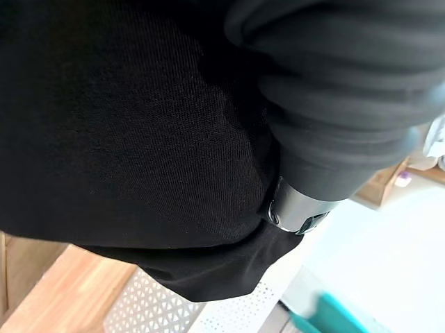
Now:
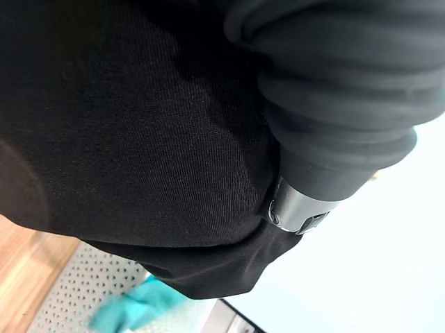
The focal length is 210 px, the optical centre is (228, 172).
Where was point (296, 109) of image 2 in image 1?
on the gripper
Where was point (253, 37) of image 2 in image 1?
on the gripper
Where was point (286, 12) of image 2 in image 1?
on the gripper
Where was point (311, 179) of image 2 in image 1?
on the gripper
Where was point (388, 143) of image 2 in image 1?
on the gripper
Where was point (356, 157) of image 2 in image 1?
on the gripper
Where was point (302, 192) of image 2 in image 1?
on the gripper
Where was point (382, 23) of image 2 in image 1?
on the gripper
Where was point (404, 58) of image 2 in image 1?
on the gripper
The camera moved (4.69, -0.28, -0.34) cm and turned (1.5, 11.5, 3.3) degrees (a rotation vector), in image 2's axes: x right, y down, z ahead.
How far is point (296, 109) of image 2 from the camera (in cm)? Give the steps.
Same point in image 1: it moves with the camera, so can't triangulate
Depth ≈ 5.9 cm
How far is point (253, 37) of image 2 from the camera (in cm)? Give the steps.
Same point in image 1: it moves with the camera, so can't triangulate
Depth ≈ 5.6 cm
